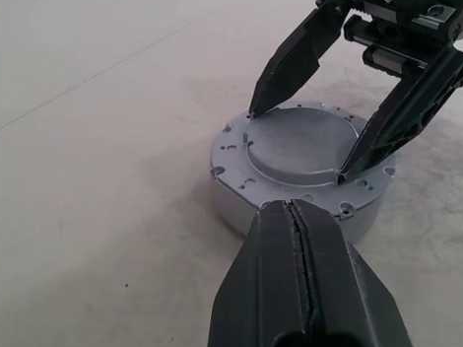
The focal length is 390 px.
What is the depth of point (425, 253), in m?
0.19
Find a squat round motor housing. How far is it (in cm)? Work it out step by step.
Pixel: (284, 155)
Endpoints: (211, 163), (392, 176)
Size in pixels = sqrt((392 - 211)^2 + (176 - 163)^2) = 181 px
Actual size: about 9.1 cm
Depth = focal length * actual size / size in pixels = 390 * 9.1 / 181 = 19.6 cm
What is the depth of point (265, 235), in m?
0.07
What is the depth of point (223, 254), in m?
0.19
